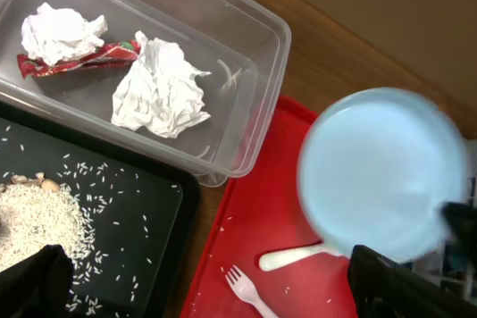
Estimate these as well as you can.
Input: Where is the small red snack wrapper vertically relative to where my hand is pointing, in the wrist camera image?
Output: Jog 1.3 inches up.
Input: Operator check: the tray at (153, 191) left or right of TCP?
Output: left
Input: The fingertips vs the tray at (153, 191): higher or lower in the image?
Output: The fingertips are lower in the image.
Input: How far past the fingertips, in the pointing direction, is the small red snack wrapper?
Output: About 10.7 inches along the axis.
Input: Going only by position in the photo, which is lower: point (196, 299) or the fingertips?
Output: Point (196, 299) is lower in the photo.
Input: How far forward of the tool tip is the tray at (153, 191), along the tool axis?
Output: Looks like 8.7 inches.
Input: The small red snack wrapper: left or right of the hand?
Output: Should be left.
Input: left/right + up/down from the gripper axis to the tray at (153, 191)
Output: The gripper should go 2.7 inches left and 4.5 inches down.
